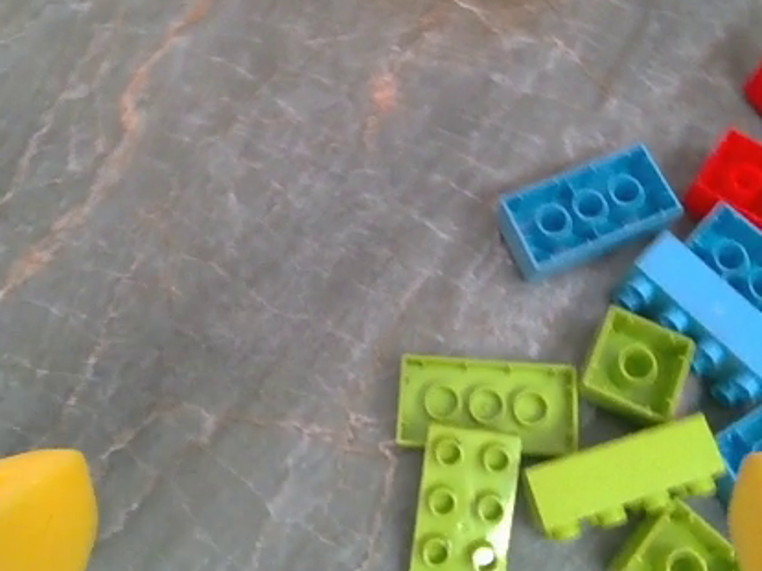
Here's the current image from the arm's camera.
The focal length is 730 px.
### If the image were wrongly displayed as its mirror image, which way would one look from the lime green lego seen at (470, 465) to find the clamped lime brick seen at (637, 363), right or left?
Left.

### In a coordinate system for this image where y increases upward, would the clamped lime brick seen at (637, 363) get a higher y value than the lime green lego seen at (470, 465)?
Yes.

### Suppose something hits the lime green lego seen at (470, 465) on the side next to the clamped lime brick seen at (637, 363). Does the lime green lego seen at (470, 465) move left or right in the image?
Left.

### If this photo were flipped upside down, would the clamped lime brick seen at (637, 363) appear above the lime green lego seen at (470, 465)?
No.

